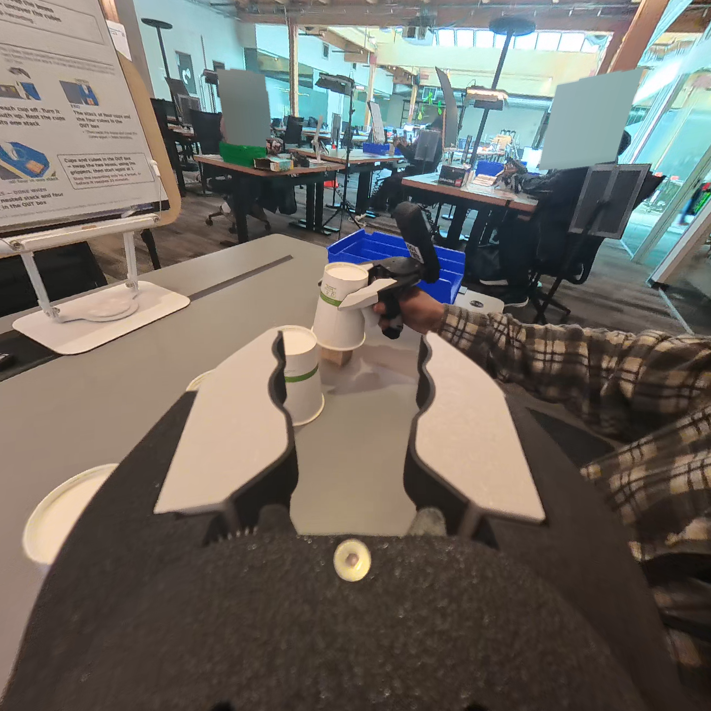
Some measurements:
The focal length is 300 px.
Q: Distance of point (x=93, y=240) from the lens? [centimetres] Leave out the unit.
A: 261.9
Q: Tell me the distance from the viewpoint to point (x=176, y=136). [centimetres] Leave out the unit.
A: 384.1
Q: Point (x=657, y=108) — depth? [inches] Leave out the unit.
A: 176.4
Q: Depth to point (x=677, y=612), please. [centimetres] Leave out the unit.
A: 21.6
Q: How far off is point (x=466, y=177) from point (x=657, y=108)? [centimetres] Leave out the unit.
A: 544.0
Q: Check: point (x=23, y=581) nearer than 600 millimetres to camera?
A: Yes.
